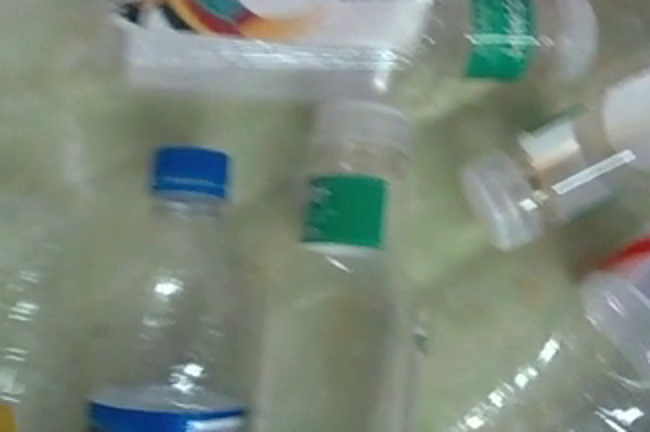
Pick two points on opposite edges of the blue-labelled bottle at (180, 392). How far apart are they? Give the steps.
Real span ≈ 5.3 cm
Edges: (93, 385), (242, 397)
Span in the image = √((242 - 93)² + (397 - 385)²) = 149 px
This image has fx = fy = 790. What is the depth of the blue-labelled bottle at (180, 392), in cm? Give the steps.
Distance = focal length × real span / span in the image = 790 × 5.3 / 149 = 28.1 cm
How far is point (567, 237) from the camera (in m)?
0.36
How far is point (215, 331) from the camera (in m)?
0.30
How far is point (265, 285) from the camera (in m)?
0.34
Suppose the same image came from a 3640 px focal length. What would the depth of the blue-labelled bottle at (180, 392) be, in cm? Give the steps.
Distance = focal length × real span / span in the image = 3640 × 5.3 / 149 = 129.5 cm
